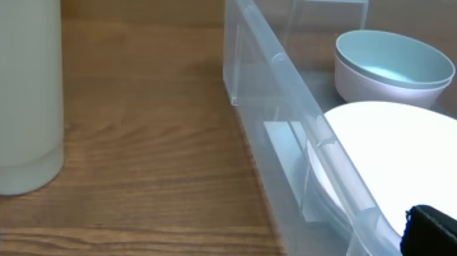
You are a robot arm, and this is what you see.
In image terms, is the pale plate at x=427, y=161 left of the end effector?
No.
What's the remaining forward stroke to the pale plate (metres)? Roughly is fine. Reply in plain English.
That'd be 0.21 meters.
